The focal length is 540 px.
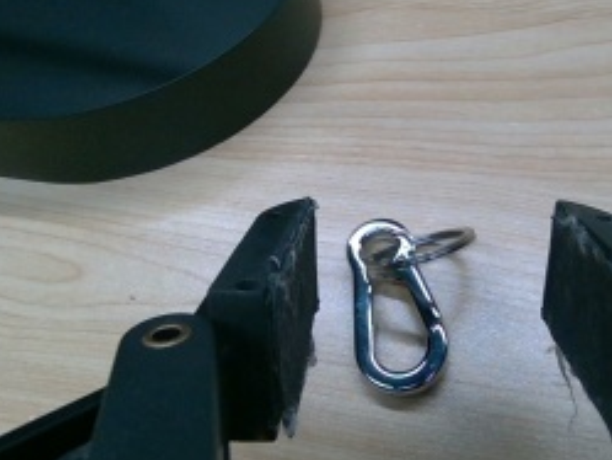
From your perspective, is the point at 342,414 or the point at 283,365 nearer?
the point at 283,365

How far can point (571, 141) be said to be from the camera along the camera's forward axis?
159 millimetres

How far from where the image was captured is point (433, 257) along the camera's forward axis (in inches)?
5.77

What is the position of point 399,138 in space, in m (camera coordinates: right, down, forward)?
(0.031, -0.030, 0.173)

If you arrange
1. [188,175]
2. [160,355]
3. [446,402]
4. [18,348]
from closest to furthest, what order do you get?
[160,355] < [446,402] < [18,348] < [188,175]

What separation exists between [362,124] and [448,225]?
0.164ft

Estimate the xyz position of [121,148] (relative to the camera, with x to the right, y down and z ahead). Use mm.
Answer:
(-56, -25, 176)

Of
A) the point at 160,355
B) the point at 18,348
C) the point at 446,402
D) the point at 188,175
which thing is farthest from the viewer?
the point at 188,175

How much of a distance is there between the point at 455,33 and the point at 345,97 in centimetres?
5.2

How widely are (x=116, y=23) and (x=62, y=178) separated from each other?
8.5cm

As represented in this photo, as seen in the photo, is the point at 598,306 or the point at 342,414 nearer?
the point at 598,306

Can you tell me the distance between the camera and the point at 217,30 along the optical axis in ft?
0.726

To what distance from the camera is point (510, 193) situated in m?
0.153

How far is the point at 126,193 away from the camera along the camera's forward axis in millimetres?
183

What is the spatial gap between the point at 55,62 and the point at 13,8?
0.170 feet

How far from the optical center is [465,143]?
167 mm

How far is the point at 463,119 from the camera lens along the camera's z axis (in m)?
0.173

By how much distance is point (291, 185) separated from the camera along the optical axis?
6.76 inches

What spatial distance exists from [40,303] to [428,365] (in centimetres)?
11.2

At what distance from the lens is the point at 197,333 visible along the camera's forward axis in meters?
0.072

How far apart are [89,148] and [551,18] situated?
0.559 ft

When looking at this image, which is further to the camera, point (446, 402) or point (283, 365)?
point (446, 402)

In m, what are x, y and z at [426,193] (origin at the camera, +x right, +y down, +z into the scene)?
(0.037, -0.011, 0.159)
